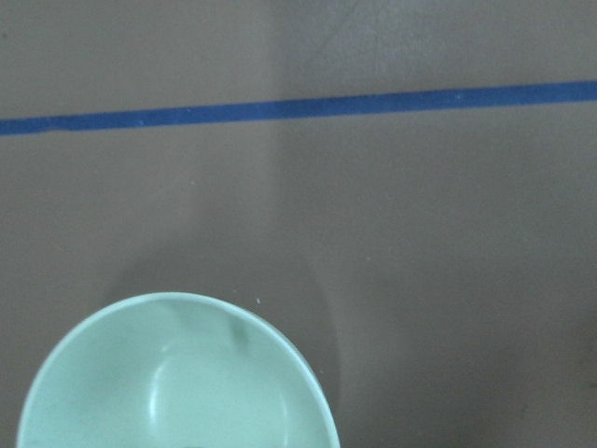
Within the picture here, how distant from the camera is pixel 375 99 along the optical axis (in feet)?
0.721

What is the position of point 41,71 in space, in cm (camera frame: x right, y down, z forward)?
(-15.2, -8.9, 25.3)

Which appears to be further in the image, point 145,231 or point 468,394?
point 145,231

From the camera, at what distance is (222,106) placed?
233 millimetres

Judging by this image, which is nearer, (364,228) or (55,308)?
(364,228)

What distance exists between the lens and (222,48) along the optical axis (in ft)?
0.772

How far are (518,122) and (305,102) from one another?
0.105 m

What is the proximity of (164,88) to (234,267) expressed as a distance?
0.107 m

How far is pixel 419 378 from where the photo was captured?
0.208 m

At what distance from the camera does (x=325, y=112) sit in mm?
224

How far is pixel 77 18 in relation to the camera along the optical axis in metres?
0.252

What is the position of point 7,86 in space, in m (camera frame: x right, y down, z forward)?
(-0.175, -0.082, 0.257)

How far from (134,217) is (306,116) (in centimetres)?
10.9

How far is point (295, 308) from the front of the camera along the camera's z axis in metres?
0.220

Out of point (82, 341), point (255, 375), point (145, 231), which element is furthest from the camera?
point (145, 231)

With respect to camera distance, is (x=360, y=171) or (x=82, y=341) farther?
(x=360, y=171)

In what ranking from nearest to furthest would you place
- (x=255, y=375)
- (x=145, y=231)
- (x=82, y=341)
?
(x=82, y=341), (x=255, y=375), (x=145, y=231)

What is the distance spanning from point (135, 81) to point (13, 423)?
20.5 centimetres

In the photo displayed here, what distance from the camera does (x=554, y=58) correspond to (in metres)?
0.207

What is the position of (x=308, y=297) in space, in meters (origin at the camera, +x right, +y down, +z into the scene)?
(0.004, 0.038, 0.219)

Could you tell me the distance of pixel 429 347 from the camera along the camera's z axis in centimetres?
20.8

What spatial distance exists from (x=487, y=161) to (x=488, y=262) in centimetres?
4.9

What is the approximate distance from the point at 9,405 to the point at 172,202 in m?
0.150
